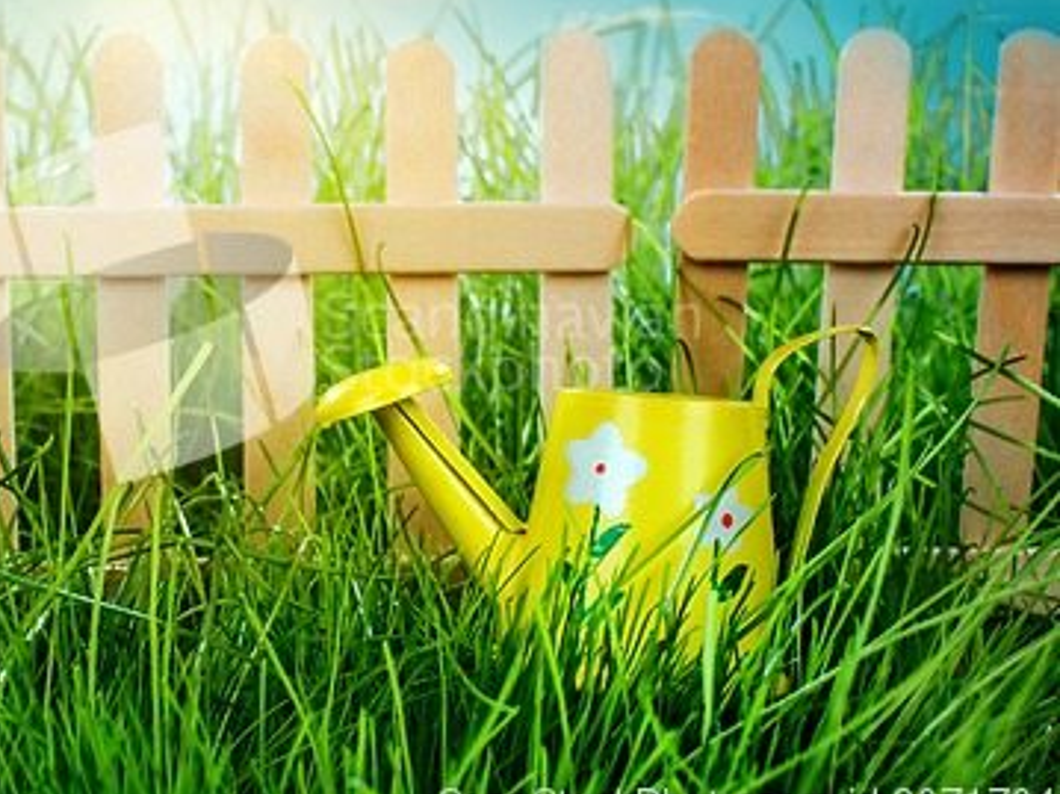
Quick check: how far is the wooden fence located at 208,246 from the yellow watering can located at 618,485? I'd say 8.2 cm.
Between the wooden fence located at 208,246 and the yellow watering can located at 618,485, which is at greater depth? Farther: the wooden fence
